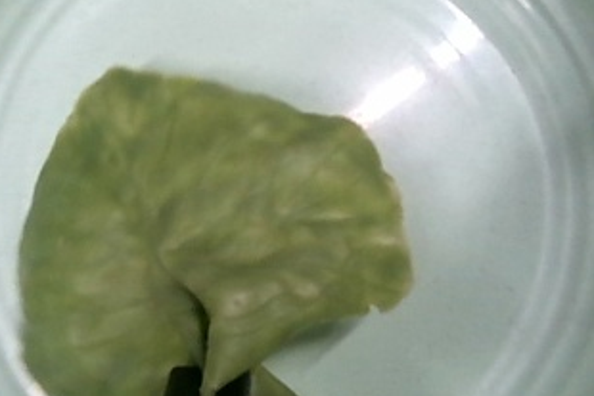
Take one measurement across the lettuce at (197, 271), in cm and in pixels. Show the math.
Physical size ~ 7.9 cm
Edges: (26, 225), (359, 316)
Apparent size = sqrt((359 - 26)**2 + (316 - 225)**2) = 345 px
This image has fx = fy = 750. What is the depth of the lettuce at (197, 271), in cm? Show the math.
Depth = focal length * physical size / apparent size = 750 * 7.9 / 345 = 17.2 cm
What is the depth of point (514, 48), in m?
0.20
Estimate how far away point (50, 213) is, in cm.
17.1
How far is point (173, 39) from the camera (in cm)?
19.6
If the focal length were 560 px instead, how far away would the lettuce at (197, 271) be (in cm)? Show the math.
Depth = focal length * physical size / apparent size = 560 * 7.9 / 345 = 12.8 cm
